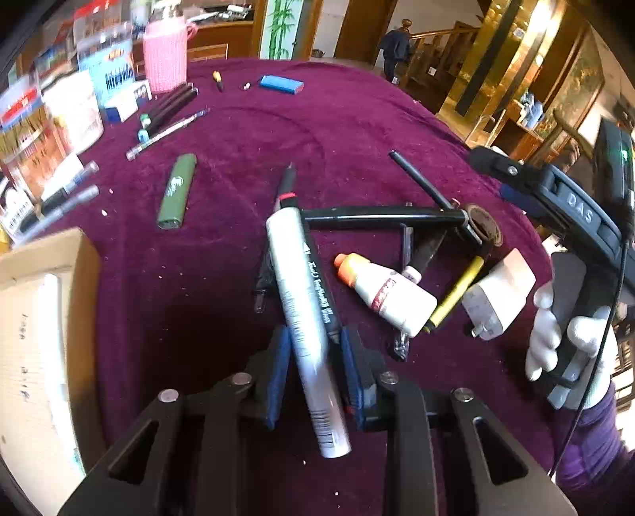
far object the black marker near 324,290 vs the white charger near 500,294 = white charger
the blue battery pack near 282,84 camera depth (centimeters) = 30.7
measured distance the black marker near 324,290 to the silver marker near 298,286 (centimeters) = 1.3
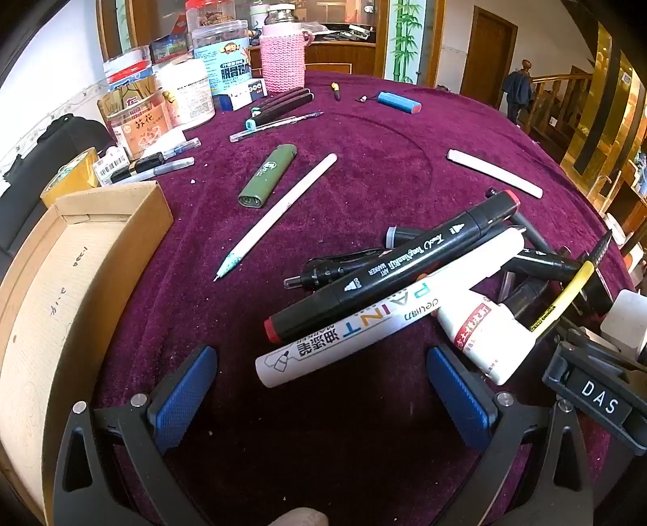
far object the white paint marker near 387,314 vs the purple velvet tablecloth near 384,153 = purple velvet tablecloth
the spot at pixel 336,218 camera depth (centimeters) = 16.3
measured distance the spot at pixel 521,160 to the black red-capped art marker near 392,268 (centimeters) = 34.9
